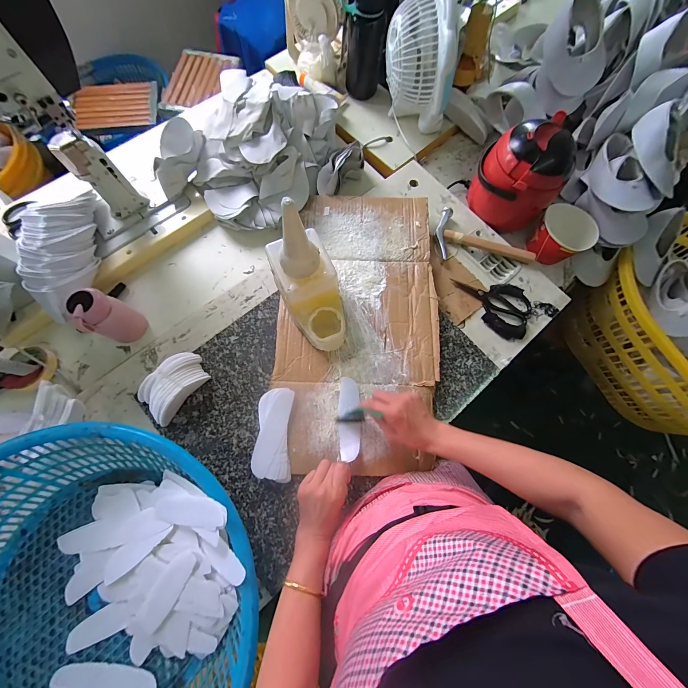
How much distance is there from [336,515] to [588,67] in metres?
1.139

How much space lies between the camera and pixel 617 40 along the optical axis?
758 mm

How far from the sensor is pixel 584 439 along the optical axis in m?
1.366

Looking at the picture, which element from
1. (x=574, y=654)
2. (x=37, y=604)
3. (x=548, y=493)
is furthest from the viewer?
(x=37, y=604)

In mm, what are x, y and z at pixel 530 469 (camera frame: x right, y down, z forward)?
(244, 164, 394)

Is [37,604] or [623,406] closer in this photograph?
[37,604]

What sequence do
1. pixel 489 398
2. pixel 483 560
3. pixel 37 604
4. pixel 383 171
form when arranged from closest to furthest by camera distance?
pixel 483 560, pixel 37 604, pixel 383 171, pixel 489 398

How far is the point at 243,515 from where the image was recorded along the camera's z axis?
21.25 inches

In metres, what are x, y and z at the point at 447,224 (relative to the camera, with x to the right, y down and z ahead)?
(0.265, -0.306, 0.770)

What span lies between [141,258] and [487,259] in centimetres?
82.5

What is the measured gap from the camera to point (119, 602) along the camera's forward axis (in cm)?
49.7

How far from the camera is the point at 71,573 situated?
0.511 metres

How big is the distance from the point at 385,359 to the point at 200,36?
2481 mm

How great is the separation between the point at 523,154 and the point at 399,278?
0.359m

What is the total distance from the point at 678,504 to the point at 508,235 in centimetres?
144.2

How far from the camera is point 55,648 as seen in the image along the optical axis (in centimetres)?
48.5

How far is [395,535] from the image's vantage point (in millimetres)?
360

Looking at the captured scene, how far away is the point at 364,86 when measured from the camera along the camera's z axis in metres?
0.861

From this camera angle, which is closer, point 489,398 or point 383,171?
point 383,171

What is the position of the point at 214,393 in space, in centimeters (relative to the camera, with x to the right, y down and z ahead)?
(-25.7, 9.8, 59.9)

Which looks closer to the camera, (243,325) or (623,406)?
(243,325)

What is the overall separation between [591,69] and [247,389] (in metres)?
1.107

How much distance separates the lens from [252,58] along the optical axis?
1.398 metres
